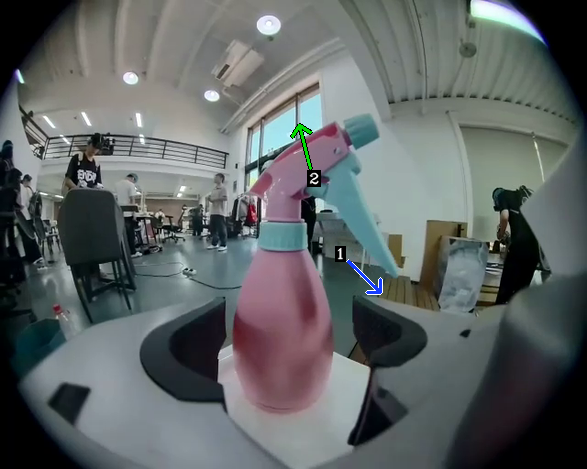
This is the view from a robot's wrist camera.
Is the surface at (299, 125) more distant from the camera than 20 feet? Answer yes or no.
no
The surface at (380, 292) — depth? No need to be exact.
approximately 4 feet
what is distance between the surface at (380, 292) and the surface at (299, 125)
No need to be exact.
approximately 13 feet
